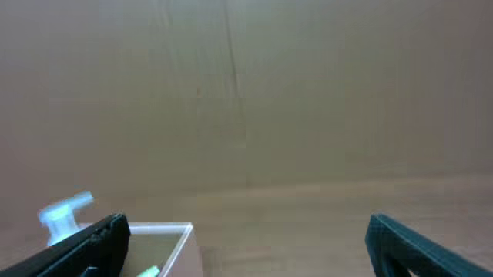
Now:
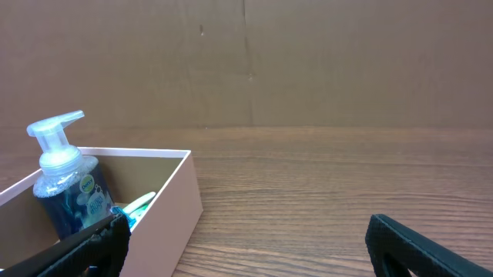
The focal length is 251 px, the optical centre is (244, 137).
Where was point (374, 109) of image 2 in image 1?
[365, 163]
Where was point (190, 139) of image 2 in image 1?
[191, 206]
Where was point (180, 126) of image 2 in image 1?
[181, 193]
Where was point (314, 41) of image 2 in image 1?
[300, 107]
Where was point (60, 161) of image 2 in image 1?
hidden
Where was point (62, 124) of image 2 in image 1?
[73, 210]
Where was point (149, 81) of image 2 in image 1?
[150, 152]
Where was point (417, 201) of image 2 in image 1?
hidden
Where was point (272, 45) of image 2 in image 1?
[262, 112]
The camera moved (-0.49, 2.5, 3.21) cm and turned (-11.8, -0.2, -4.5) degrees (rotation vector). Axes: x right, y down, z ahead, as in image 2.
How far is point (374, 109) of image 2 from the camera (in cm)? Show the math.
In image 1: (365, 163)
Lens distortion: small
Without the rotation = (365, 163) rotated by (11.8, 0.2, 4.5) degrees = (365, 121)
Shift in y = 121 - 109 = 12 px
Pixels from centre = 121 - 137 = -16 px
Depth = (focal length * move down - pixels from centre * move ahead) / shift = (251 * 2.5 - (-16) * 3.21) / 12 = (627.5 - (-51.36)) / 12 = 678.86 / 12 = 56.6 cm
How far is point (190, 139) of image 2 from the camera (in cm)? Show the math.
In image 1: (191, 206)
Lens distortion: small
Without the rotation = (191, 206) rotated by (11.8, 0.2, 4.5) degrees = (191, 149)
Shift in y = 149 - 139 = 10 px
Pixels from centre = 149 - 137 = 12 px
Depth = (focal length * move down - pixels from centre * move ahead) / shift = (251 * 2.5 - 12 * 3.21) / 10 = (627.5 - 38.52) / 10 = 588.98 / 10 = 58.9 cm
